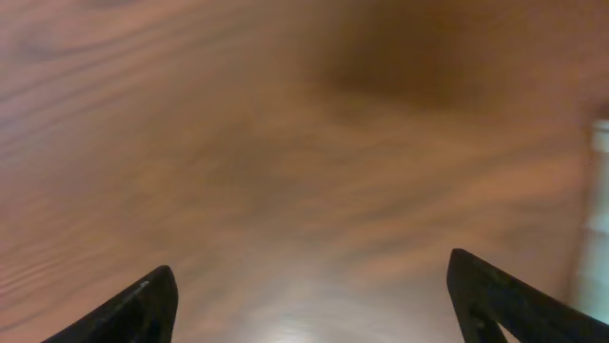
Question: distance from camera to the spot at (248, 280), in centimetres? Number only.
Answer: 22.0

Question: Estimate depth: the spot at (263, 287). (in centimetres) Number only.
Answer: 21.7

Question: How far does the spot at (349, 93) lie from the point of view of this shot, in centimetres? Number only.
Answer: 20.6

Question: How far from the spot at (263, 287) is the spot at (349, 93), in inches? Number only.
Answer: 5.8

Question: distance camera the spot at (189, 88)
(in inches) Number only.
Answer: 9.2

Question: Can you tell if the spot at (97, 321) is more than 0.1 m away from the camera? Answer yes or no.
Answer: No.

